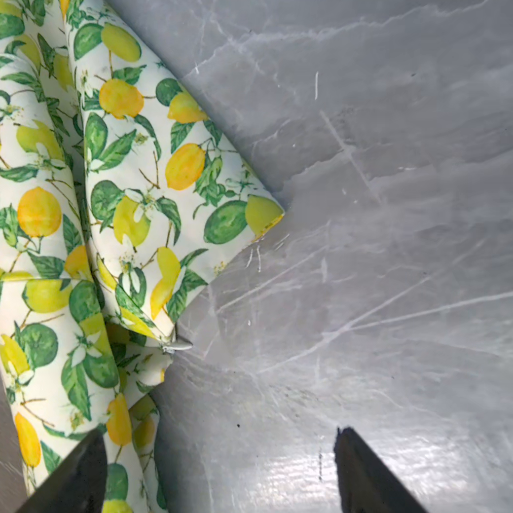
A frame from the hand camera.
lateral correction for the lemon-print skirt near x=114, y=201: Left.
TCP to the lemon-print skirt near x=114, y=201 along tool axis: 10.5 cm.
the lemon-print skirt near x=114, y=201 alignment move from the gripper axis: Left: 5.7 cm / up: 3.6 cm.
